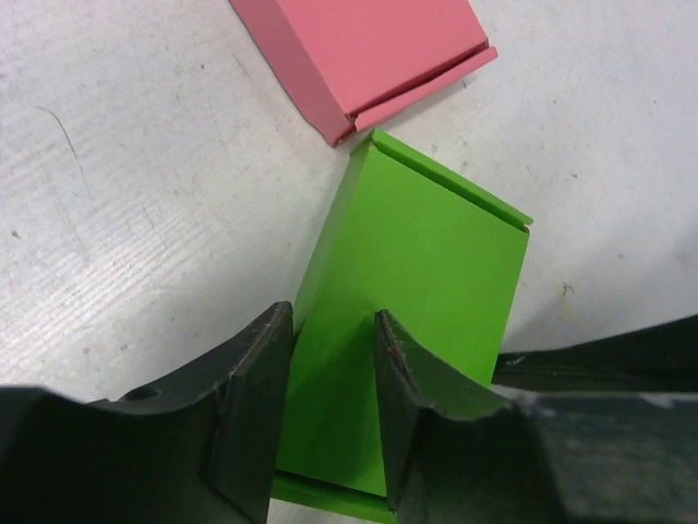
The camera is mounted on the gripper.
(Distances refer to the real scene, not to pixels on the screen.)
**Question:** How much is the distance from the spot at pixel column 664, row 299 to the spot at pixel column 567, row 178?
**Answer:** ~9.8 cm

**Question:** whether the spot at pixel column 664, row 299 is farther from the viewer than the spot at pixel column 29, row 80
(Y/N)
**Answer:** Y

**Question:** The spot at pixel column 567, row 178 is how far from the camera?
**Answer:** ~22.7 cm

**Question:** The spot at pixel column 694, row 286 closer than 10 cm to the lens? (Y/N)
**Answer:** N

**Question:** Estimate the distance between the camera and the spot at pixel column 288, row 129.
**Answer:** ~17.3 cm

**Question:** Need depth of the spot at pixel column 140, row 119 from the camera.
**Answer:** ~15.2 cm

